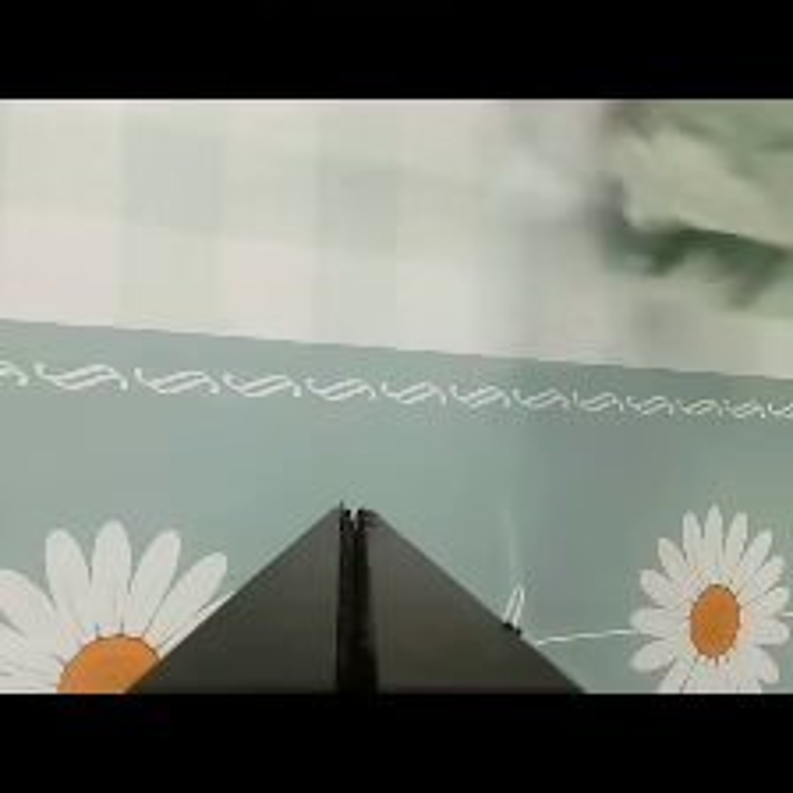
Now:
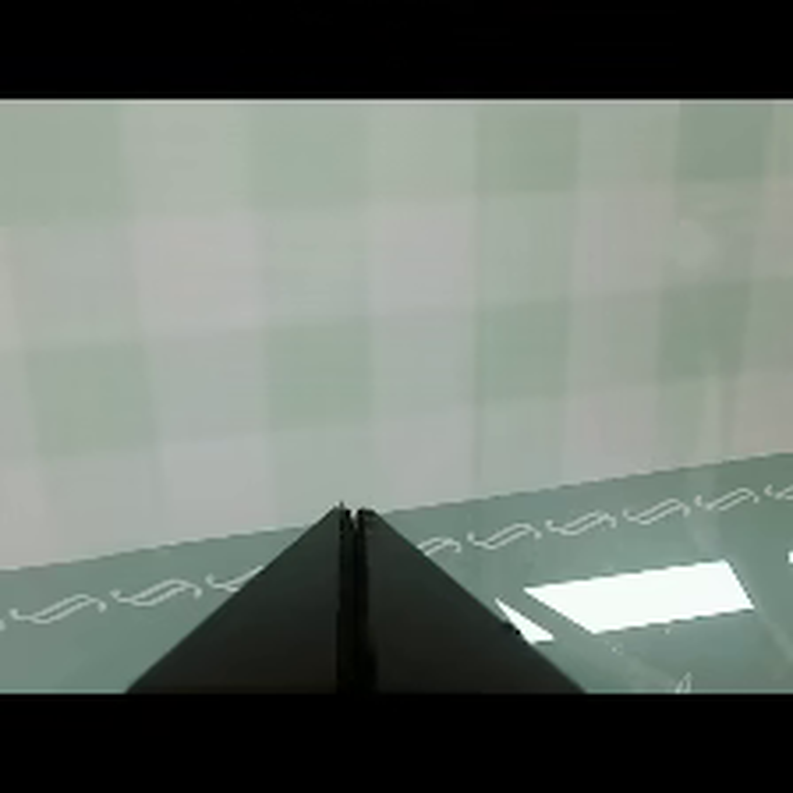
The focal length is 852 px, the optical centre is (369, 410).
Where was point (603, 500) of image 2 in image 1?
[431, 367]
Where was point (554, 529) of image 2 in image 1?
[385, 387]
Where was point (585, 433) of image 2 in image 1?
[413, 293]
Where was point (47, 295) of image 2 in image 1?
out of view
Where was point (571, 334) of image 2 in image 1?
[400, 194]
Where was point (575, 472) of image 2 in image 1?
[404, 331]
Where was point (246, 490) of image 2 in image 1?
[81, 270]
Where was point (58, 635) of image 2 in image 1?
out of view
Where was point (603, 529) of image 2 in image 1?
[431, 398]
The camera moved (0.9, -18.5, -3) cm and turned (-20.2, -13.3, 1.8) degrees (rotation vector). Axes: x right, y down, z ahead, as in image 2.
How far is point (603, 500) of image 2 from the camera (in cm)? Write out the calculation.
Same point in image 1: (431, 367)
Lens distortion: small
Corrected for the turn = (431, 367) rotated by (20.2, 13.3, -1.8) degrees = (647, 29)
Disparity in y = 29 − 500 = -471 px
Pixels from centre = 29 − 410 = -381 px
Depth = (focal length × move down − pixels from centre × move ahead) / disparity = (852 × (-18.5) − (-381) × (-3)) / (-471) = (-15762 − 1143) / (-471) = -16905 / (-471) = 35.9 cm
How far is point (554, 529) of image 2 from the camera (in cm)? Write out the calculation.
Same point in image 1: (385, 387)
Lens distortion: small
Corrected for the turn = (385, 387) rotated by (20.2, 13.3, -1.8) degrees = (593, 58)
Disparity in y = 58 − 529 = -471 px
Pixels from centre = 58 − 410 = -352 px
Depth = (focal length × move down − pixels from centre × move ahead) / disparity = (852 × (-18.5) − (-352) × (-3)) / (-471) = (-15762 − 1056) / (-471) = -16818 / (-471) = 35.7 cm
